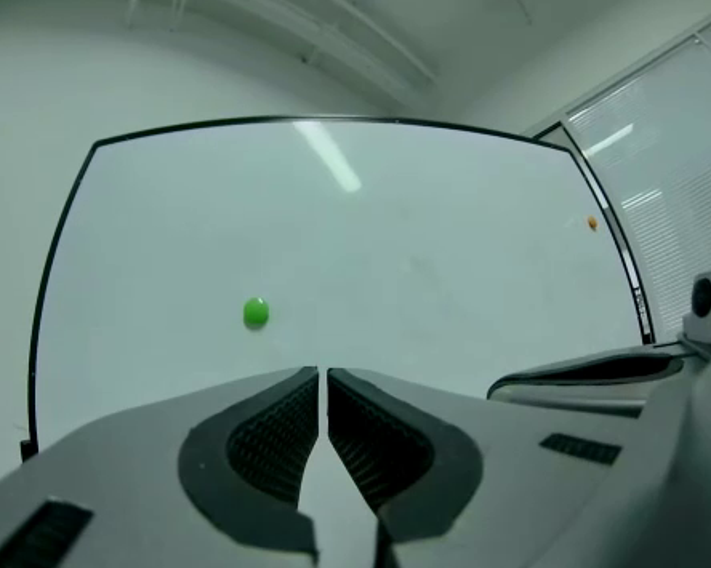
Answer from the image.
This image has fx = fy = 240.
Question: Along the viewing direction, how far away is the spot at pixel 143,197?
A) 282 mm B) 66 mm C) 580 mm D) 137 mm
Answer: A

Question: Give me the depth of the spot at pixel 175,232.
A) 129 mm B) 278 mm
Answer: B

Question: what is distance of the green magnet at 257,312 to the camera
A) 270 mm B) 1093 mm C) 543 mm
Answer: A

Question: Looking at this photo, is the spot at pixel 410,60 farther from the camera than the spot at pixel 433,346?
A) No B) Yes
Answer: B

Question: The spot at pixel 241,92: less than 400 mm from camera?
A) No B) Yes
Answer: A

Question: For this image, determine the depth of the spot at pixel 530,364.
A) 318 mm B) 662 mm
Answer: A

Question: What is the direct line distance between the green magnet at 257,312 and the spot at pixel 433,346?
A) 218 mm B) 418 mm
Answer: A

